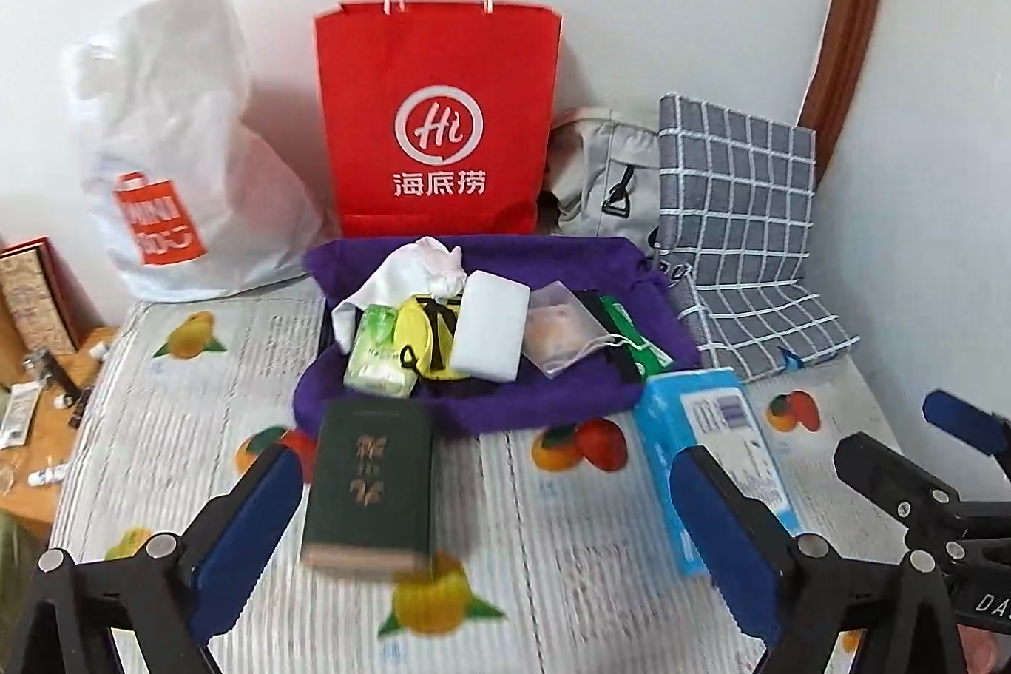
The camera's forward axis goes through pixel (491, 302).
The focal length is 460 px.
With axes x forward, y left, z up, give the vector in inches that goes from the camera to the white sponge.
(14.1, -0.1, -0.4)
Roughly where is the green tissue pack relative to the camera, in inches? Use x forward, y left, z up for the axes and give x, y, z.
(14.5, 3.6, -1.1)
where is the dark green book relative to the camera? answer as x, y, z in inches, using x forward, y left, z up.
(10.4, 2.8, -4.1)
